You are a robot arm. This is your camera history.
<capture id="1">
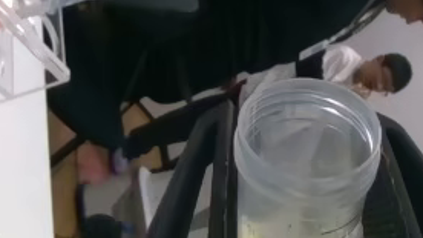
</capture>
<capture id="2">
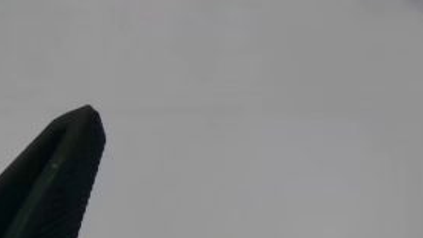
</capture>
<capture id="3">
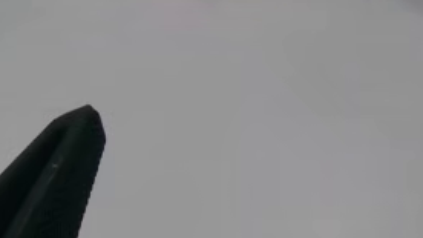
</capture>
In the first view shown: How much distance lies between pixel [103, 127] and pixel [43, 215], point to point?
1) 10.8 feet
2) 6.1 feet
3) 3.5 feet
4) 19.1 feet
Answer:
3)
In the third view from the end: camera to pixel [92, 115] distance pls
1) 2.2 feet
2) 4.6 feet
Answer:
2)
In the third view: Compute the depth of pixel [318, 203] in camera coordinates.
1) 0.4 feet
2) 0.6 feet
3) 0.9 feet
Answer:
3)
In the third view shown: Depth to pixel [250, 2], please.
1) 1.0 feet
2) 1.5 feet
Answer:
2)
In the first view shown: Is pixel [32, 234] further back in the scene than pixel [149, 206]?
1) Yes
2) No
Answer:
2)
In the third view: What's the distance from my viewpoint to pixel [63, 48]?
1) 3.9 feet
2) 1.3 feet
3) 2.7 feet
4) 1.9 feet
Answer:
2)
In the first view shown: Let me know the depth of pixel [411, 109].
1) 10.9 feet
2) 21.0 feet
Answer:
1)
